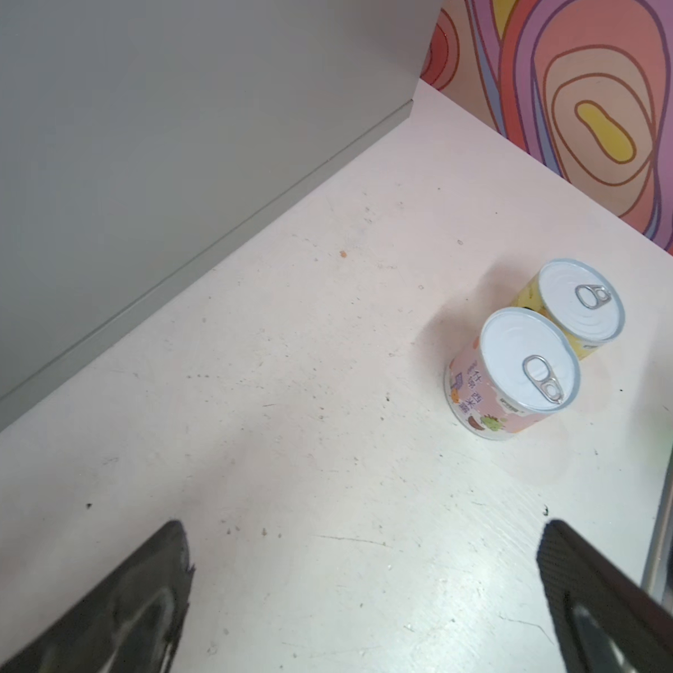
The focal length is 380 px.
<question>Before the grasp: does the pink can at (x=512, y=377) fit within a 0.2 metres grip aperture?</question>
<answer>yes</answer>
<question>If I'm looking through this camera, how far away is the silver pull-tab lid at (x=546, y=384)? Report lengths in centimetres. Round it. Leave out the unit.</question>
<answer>25</answer>
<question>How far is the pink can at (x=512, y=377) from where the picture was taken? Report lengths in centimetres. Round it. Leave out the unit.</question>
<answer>25</answer>
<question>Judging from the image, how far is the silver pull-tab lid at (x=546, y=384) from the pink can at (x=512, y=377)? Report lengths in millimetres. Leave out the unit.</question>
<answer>25</answer>
